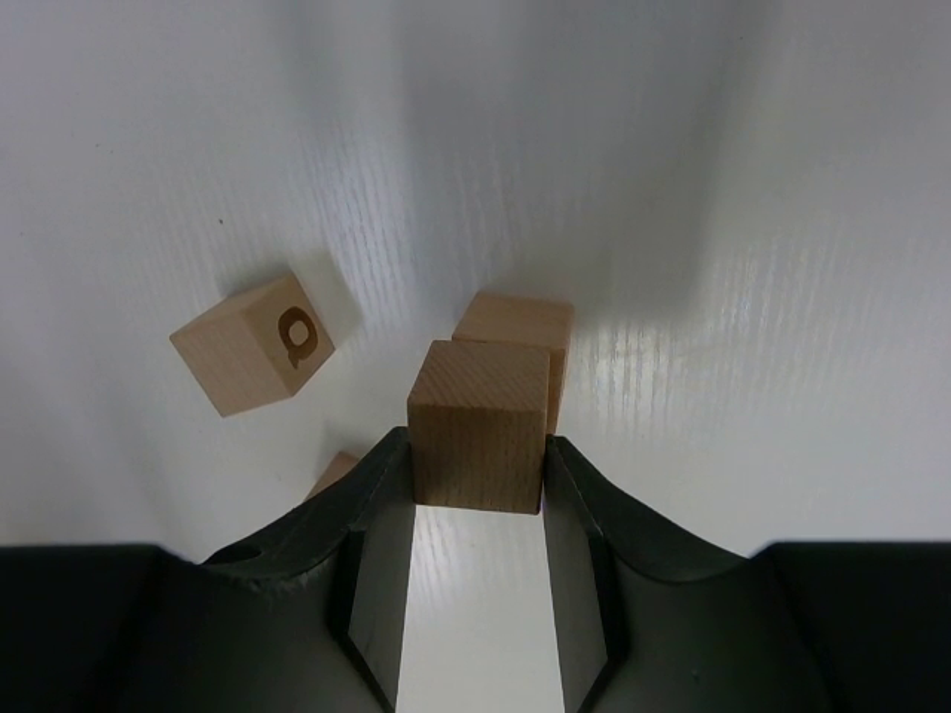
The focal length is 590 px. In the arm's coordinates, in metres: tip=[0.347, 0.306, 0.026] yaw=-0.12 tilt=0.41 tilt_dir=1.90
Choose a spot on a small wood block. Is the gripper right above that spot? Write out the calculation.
Small wood block: pixel (497, 318)
Going straight down, the gripper lands at: (475, 448)
Offset right in the image ~ 0.002 m
Offset up in the image ~ 0.024 m
Image right, in the arm's axes = (cos(yaw), sin(yaw)) = (cos(-0.12), sin(-0.12)) = (0.993, -0.120)
Image up, in the arm's axes = (-sin(yaw), cos(yaw)) = (0.120, 0.993)
Move = offset right * image right + offset up * image up = 0.002 * (0.993, -0.120) + 0.024 * (0.120, 0.993) = (0.005, 0.024) m
Goal = tip + move = (0.347, 0.306) + (0.005, 0.024) = (0.352, 0.330) m
Length of the move = sqrt(0.005**2 + 0.024**2) = 0.025 m
Lined up (within 0.02 m)? 0.025 >= 0.02, so no
